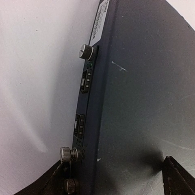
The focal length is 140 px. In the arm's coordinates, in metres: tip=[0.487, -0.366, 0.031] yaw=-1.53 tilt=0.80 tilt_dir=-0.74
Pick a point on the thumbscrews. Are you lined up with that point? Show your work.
Thumbscrews: at (86, 51)
Going straight down, the gripper lands at: (115, 166)
Gap right in the picture ≈ -0.025 m
Gap up in the picture ≈ 0.080 m
Picture right, in the arm's axes = (cos(yaw), sin(yaw)) = (cos(-1.53), sin(-1.53)) = (0.041, -0.999)
Picture up, in the arm's axes = (-sin(yaw), cos(yaw)) = (0.999, 0.041)
Move = gap right × picture right + gap up × picture up = -0.025 × (0.041, -0.999) + 0.080 × (0.999, 0.041) = (0.079, 0.028) m
Goal = tip + move = (0.487, -0.366) + (0.079, 0.028) = (0.566, -0.338) m
Length of the move = √(0.079² + 0.028²) = 0.084 m
Lined up (within 0.02 m)? 0.084 ≥ 0.02, so no
